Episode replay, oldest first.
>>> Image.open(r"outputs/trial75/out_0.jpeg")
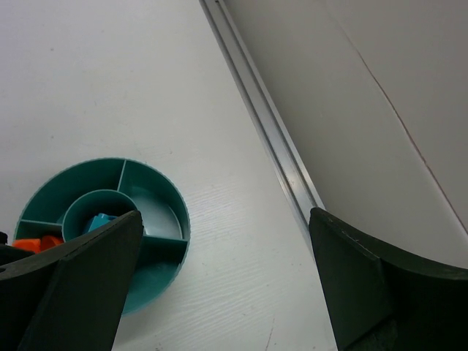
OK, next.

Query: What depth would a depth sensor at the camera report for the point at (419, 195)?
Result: Somewhere near 0.321 m.
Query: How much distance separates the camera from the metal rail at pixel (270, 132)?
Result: The depth is 0.480 m.
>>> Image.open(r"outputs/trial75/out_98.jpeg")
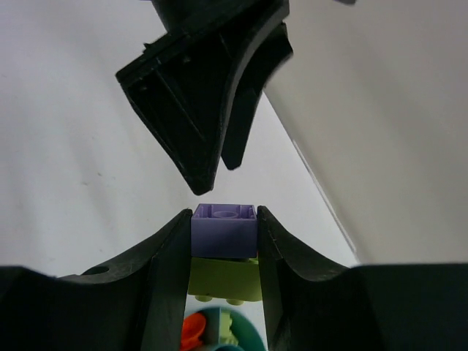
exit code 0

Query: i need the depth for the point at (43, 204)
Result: It's roughly 0.406 m from the lens.
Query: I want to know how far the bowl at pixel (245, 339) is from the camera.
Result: Close to 0.389 m.
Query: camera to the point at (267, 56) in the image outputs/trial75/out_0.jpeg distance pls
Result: Somewhere near 0.510 m.
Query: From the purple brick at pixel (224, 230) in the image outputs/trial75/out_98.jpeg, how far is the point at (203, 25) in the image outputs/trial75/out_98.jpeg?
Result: Looks like 0.103 m.
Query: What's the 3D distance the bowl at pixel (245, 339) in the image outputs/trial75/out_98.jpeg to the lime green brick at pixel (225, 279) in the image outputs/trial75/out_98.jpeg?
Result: Straight line: 0.303 m.
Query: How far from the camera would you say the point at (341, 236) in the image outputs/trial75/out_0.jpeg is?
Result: Its depth is about 0.103 m.
